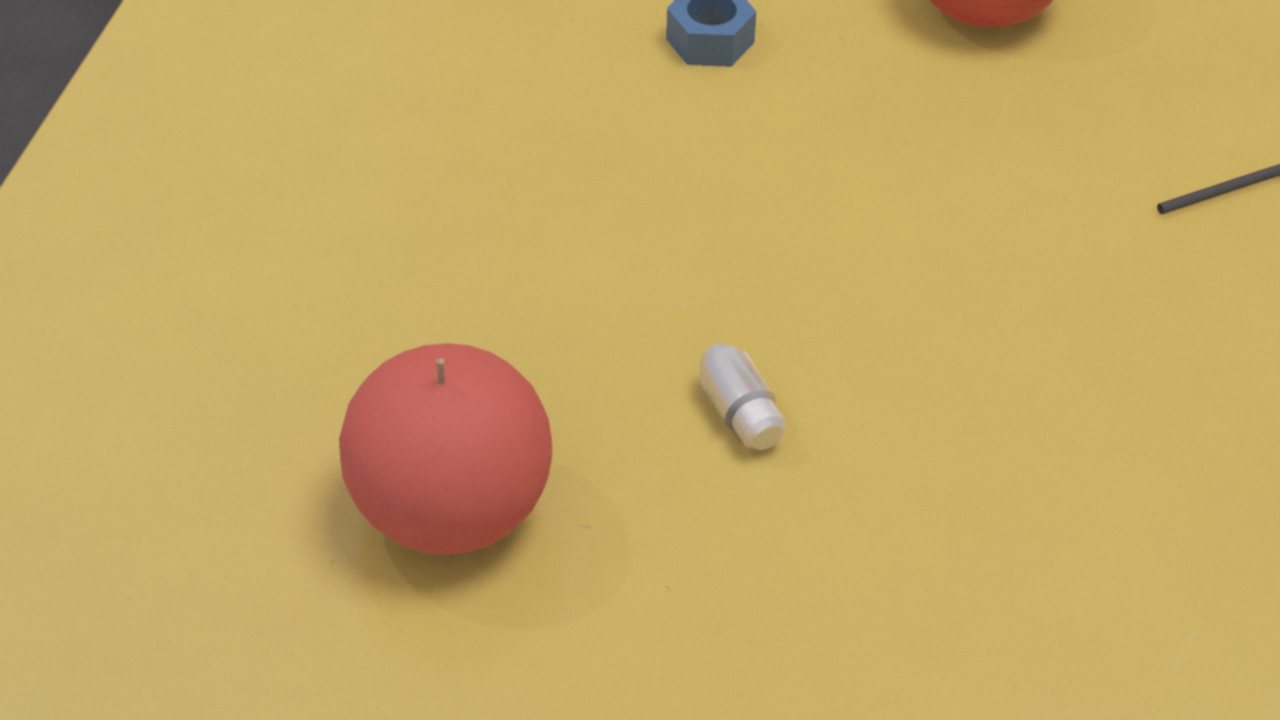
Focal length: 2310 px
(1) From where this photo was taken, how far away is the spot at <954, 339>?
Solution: 33.5 inches
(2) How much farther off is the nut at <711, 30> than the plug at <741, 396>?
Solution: 5.4 inches
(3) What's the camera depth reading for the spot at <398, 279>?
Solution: 34.1 inches
